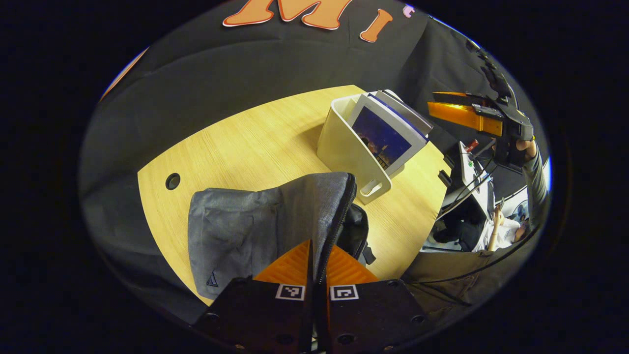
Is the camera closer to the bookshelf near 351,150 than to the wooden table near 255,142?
Yes

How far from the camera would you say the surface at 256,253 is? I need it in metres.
In this image, the depth of the surface at 256,253 is roughly 0.277m.

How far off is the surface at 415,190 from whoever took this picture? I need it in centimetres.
The distance from the camera to the surface at 415,190 is 49.2cm.

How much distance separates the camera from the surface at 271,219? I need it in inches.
The distance from the camera to the surface at 271,219 is 12.6in.

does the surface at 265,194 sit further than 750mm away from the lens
No

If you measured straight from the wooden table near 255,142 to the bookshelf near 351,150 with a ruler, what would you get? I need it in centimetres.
Taking depth into account, the wooden table near 255,142 and the bookshelf near 351,150 are 28.5cm apart.

